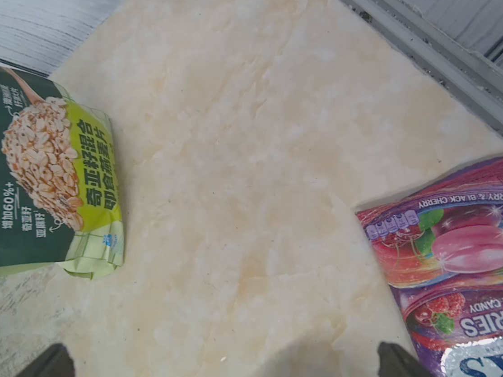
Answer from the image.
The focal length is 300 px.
### Estimate the straight-line distance from the gripper tips to the oat pouch @ (1, 198). Roughly is fine. Say it as you would aloud.
Twenty-six centimetres.

